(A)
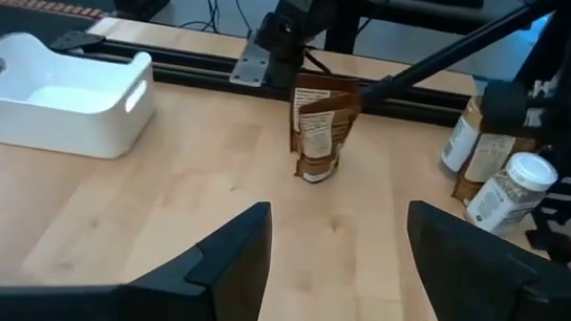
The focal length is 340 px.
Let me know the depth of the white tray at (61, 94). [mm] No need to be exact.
512 mm

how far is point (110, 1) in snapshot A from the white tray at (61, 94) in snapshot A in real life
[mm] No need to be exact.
2554 mm

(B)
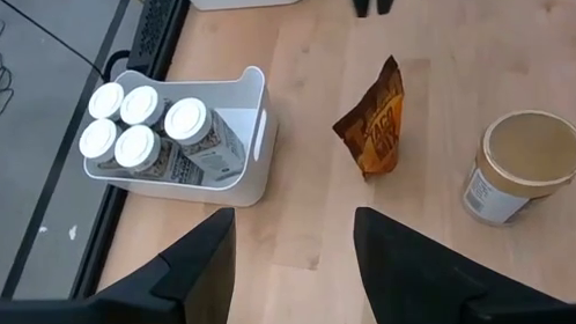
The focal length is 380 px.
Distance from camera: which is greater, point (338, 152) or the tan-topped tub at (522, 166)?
point (338, 152)

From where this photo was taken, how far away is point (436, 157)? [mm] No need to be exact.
388 mm

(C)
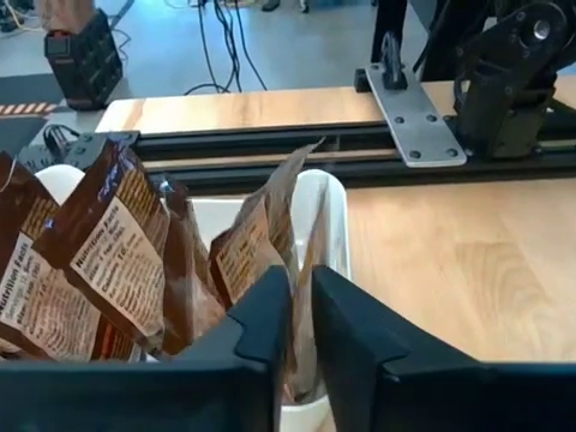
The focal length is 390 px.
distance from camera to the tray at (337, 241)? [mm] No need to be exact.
190 mm

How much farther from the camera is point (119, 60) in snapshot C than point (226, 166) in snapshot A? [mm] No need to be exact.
1882 mm

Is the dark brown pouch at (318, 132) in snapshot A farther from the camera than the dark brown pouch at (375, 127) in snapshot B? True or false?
true

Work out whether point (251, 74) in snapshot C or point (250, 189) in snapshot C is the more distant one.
point (251, 74) in snapshot C

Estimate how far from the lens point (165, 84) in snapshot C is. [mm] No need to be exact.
2303 mm

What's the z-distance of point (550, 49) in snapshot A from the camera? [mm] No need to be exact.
434 mm

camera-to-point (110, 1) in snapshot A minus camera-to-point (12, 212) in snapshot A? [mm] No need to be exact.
2225 mm

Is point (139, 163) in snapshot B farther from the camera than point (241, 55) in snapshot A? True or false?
false

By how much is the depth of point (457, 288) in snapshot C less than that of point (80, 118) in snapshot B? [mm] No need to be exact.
1474 mm

